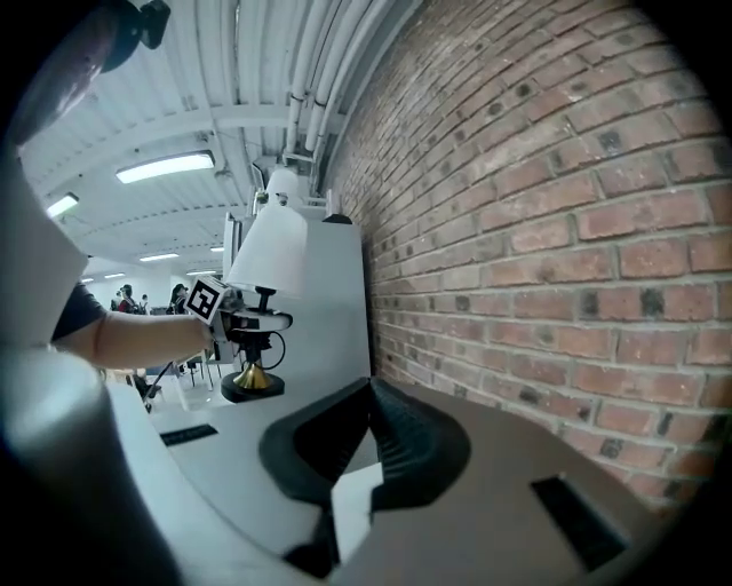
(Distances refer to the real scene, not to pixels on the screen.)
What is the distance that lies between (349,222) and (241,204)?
2.925 meters

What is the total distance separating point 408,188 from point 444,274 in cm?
32.5

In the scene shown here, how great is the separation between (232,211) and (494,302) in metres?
3.736

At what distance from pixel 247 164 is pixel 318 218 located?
58.96 inches

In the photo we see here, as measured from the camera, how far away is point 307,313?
0.647 meters

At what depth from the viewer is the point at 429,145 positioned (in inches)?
16.03

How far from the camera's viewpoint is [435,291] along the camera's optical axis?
469 mm

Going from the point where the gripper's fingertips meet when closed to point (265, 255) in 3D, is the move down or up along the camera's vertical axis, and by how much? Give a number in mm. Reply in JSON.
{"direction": "up", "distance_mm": 122}

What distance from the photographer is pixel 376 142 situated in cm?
67.4

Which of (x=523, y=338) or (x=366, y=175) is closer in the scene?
(x=523, y=338)

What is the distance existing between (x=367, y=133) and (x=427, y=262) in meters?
0.857

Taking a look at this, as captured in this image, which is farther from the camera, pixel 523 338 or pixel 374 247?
pixel 374 247

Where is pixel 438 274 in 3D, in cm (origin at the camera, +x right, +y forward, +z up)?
(19.3, 45.4, 5.5)

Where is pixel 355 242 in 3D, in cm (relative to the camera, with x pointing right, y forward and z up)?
(-5.8, 73.9, 22.9)

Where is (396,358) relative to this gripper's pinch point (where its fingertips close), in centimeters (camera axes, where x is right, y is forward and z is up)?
(12.1, 57.3, -21.2)

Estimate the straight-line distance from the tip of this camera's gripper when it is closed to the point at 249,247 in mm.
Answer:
306

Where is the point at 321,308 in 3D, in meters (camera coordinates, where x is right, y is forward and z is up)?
(-0.185, 0.672, -0.057)

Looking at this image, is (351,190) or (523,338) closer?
(523,338)

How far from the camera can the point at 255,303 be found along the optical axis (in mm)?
568

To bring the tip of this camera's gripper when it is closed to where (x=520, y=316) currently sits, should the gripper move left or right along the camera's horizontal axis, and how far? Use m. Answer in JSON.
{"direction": "right", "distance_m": 0.293}

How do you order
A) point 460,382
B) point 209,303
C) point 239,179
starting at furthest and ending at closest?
point 239,179 → point 460,382 → point 209,303

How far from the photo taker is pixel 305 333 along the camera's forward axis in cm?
64.3

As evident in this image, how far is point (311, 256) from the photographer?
661mm

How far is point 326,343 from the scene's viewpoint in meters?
0.675

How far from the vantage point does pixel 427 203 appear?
0.461 metres

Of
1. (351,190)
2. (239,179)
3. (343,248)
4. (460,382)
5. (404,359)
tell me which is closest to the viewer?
(460,382)

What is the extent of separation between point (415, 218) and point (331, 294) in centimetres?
42.6
